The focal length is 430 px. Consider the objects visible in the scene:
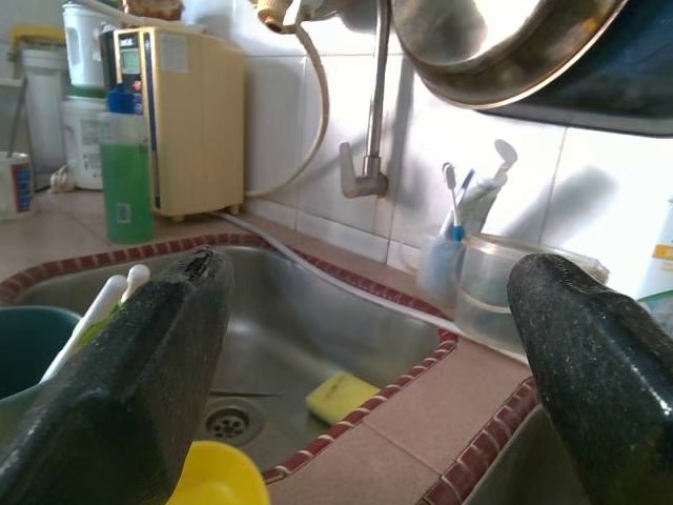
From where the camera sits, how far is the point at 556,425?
0.080 metres

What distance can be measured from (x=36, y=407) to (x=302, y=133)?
2.148ft

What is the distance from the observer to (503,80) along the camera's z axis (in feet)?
1.334

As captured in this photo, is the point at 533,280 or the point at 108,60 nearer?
the point at 533,280

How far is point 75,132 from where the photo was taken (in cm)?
83.0

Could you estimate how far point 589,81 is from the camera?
36.6 centimetres

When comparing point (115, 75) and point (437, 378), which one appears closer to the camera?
point (437, 378)

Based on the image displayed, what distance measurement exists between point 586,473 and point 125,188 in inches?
23.82

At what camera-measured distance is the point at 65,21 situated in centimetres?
80.0

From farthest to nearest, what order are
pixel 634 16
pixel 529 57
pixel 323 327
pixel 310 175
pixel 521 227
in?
pixel 310 175, pixel 323 327, pixel 521 227, pixel 529 57, pixel 634 16

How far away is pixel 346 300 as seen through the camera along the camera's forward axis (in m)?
0.541

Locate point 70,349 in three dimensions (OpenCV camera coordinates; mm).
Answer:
(-108, 42, 171)

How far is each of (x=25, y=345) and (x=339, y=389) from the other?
0.376m

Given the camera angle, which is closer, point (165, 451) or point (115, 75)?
point (165, 451)

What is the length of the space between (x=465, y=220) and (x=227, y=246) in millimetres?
370

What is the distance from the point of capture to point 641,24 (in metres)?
0.331

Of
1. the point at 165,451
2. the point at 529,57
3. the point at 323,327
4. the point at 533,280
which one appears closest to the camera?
the point at 165,451

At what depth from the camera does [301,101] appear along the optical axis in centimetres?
66.5

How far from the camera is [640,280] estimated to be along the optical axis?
317 mm

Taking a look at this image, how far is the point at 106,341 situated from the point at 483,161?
40.0cm

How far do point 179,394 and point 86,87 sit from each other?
0.942 metres

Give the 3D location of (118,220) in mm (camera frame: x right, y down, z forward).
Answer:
(-299, -37, 576)

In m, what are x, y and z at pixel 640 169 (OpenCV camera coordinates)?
(0.286, -0.073, 0.393)
